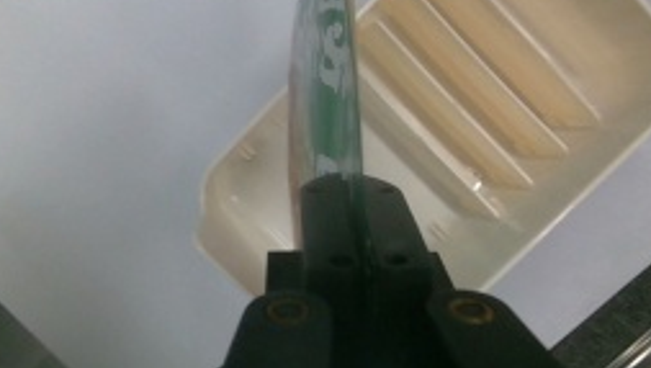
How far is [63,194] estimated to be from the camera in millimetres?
358

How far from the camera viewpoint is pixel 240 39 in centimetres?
34.9

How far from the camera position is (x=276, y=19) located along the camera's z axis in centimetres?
34.9

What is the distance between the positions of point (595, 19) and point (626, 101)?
0.155ft

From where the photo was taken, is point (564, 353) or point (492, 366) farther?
point (564, 353)

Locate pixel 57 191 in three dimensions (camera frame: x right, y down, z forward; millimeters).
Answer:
(-176, 5, 358)

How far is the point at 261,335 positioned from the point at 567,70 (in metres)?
0.33

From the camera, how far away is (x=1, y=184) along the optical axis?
0.36 metres

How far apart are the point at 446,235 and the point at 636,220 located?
132 millimetres

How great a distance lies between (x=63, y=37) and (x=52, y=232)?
12.7cm

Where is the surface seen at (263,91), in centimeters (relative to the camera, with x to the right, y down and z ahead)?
(-4.0, -5.9, 35.4)

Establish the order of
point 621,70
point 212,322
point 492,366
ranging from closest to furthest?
point 492,366, point 621,70, point 212,322

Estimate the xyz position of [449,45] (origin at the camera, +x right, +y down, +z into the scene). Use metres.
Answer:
(0.069, -0.079, 0.321)

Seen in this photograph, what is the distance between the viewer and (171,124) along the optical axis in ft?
1.16

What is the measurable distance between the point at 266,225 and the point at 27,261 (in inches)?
6.44

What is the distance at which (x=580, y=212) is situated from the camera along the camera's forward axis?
1.243 feet

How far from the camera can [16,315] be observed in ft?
1.22

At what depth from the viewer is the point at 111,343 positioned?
0.38 metres

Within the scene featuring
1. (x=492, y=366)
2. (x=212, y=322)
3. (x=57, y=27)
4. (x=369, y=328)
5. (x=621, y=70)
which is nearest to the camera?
(x=492, y=366)

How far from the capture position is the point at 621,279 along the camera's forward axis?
38.7 centimetres

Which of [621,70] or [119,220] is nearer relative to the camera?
[621,70]

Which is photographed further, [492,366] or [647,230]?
[647,230]

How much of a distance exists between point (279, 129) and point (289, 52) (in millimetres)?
49
